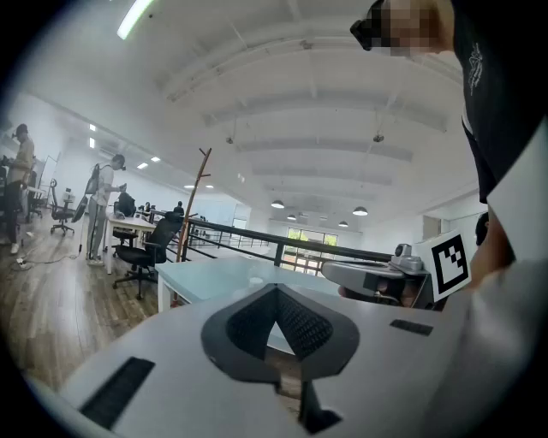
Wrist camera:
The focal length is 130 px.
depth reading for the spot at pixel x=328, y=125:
265 centimetres
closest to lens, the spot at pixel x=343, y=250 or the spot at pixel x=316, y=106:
the spot at pixel x=343, y=250
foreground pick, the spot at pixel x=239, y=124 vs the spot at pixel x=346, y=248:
the spot at pixel x=346, y=248
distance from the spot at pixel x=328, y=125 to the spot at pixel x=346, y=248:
312 centimetres
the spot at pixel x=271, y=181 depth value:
576 centimetres
